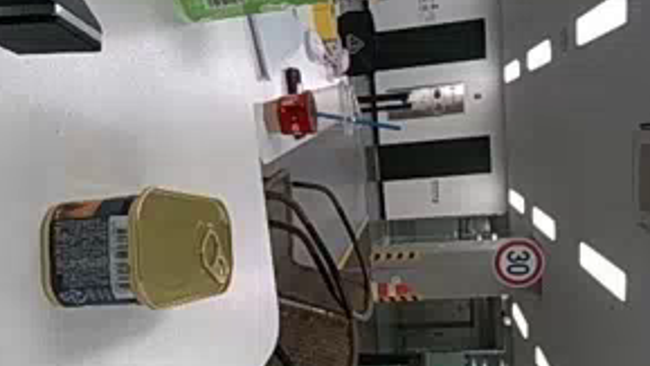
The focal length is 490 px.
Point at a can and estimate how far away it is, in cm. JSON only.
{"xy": [136, 248], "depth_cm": 21.0}
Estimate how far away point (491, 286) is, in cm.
659.7
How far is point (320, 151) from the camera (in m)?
5.526
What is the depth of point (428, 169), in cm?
962.3
